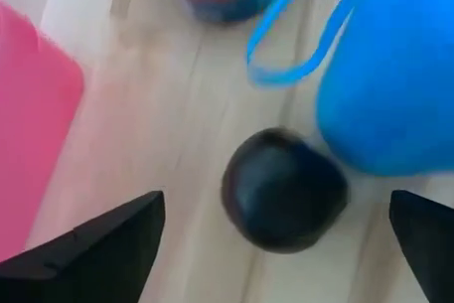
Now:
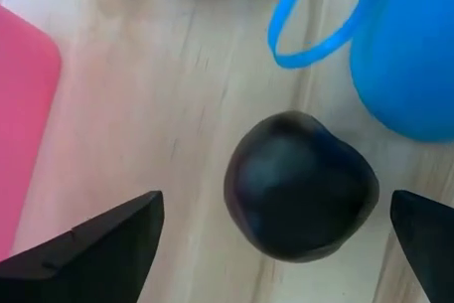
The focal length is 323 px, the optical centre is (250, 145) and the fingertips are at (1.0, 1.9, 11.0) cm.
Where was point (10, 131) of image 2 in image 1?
[37, 140]
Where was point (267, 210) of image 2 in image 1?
[258, 207]
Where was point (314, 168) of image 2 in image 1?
[298, 172]
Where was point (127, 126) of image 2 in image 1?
[138, 140]
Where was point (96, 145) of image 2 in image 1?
[109, 156]
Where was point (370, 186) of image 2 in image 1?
[341, 186]
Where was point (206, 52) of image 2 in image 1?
[208, 81]
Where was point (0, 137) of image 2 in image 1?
[29, 144]
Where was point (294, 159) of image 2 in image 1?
[281, 164]
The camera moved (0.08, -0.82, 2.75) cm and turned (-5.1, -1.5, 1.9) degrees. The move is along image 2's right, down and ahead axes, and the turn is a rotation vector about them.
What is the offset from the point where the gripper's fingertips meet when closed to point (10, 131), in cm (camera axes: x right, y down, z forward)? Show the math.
In image 1: (37, 140)
Lens distortion: small
With the camera's turn undone = (37, 140) rotated by (5.1, 1.5, -1.9) degrees = (48, 118)
Parallax in x = 48 - 10 = 38 px
Pixels from centre = 48 - 250 = -202 px
Depth = (focal length · move right - pixels from centre · move ahead) / parallax = (323 · 0.08 - (-202) · 2.75) / 38 = (25.84 - (-555.5)) / 38 = 581.34 / 38 = 15.3 cm
Right of the camera = (x - centre x) · depth / focal length = (10 - 250) · 15.3 / 323 = -11.4 cm
Down from the camera = (y - centre y) · depth / focal length = (131 - 145) · 15.3 / 323 = -0.7 cm
From the fingertips = (right, down, depth) - fingertips = (-11.4, -0.7, 15.3) - (1.0, 1.9, 11.0) = (-12.4, -2.6, 4.3) cm
Between the fingers? no
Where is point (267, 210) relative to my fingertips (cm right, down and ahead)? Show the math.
In image 1: (258, 207)
Lens distortion: small
With the camera's turn undone = (258, 207) rotated by (5.1, 1.5, -1.9) degrees = (268, 177)
Parallax in y = 177 - 210 = -33 px
Pixels from centre = 177 - 145 = 32 px
Depth = (focal length · move down - pixels from centre · move ahead) / parallax = (323 · (-0.82) - 32 · 2.75) / (-33) = (-264.86 - 88) / (-33) = -352.86 / (-33) = 10.7 cm
Right of the camera = (x - centre x) · depth / focal length = (267 - 250) · 10.7 / 323 = 0.6 cm
Down from the camera = (y - centre y) · depth / focal length = (210 - 145) · 10.7 / 323 = 2.2 cm
From the fingertips = (right, down, depth) - fingertips = (0.6, 2.2, 10.7) - (1.0, 1.9, 11.0) = (-0.4, 0.3, -0.3) cm
Between the fingers? yes
